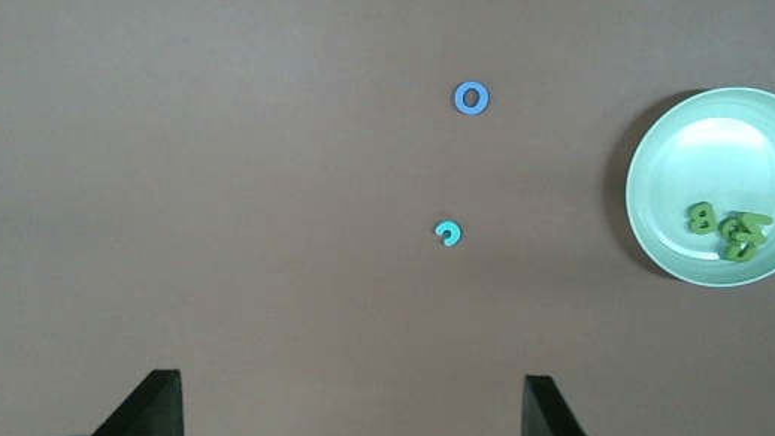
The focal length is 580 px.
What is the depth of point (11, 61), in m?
0.588
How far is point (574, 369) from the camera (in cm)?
61.9
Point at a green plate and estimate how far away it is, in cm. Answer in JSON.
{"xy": [732, 148], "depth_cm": 58.0}
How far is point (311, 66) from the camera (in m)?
0.581
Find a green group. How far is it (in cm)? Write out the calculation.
Pixel: (738, 229)
Edge pixels: (688, 224), (766, 241)
Size in the image = √((766 - 688)² + (241 - 224)²) = 80 px
True size ≈ 7.9 cm
Depth = focal length × true size / size in the image = 580 × 7.9 / 80 = 57.3 cm
